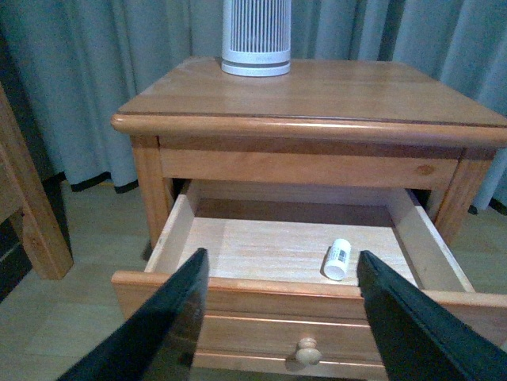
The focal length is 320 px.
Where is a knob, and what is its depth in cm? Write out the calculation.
Position in the image: (307, 350)
Edges: (301, 340), (312, 364)
Size in the image = sqrt((312 - 301)^2 + (364 - 340)^2) = 26 px
Real size: about 2.4 cm
Distance from the camera = focal length * real size / size in the image = 320 * 2.4 / 26 = 29.5 cm
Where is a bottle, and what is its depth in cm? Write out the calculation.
Position in the image: (337, 259)
Edges: (326, 256), (348, 261)
Size in the image = sqrt((348 - 326)^2 + (261 - 256)^2) = 23 px
Real size: about 3.0 cm
Distance from the camera = focal length * real size / size in the image = 320 * 3.0 / 23 = 41.7 cm
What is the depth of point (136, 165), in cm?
41.5
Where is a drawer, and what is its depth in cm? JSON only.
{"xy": [254, 298], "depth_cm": 28.5}
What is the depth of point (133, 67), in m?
0.890
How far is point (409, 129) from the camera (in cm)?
36.0
